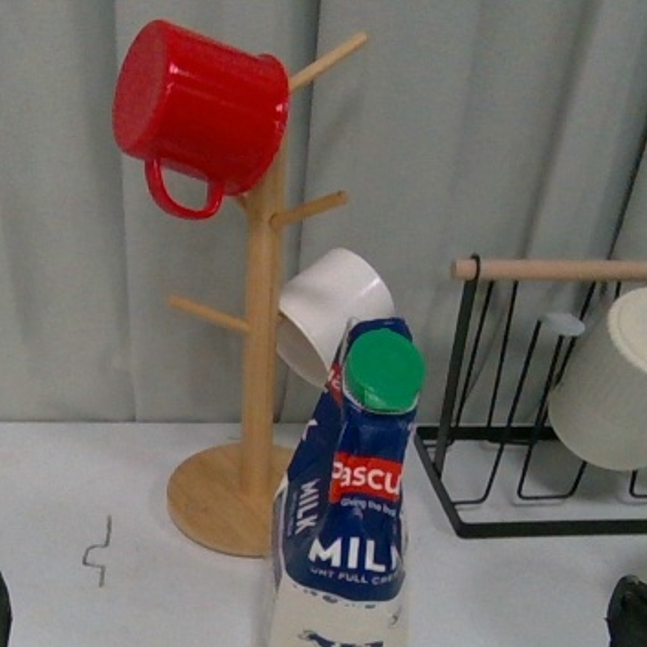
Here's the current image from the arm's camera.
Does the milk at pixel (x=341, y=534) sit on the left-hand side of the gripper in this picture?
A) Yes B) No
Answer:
B) No
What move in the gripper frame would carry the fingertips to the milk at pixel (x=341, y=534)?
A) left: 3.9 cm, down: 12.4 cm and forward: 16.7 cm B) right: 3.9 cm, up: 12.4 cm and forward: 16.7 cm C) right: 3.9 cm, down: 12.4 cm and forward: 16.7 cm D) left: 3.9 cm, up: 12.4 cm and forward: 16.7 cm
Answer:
C) right: 3.9 cm, down: 12.4 cm and forward: 16.7 cm
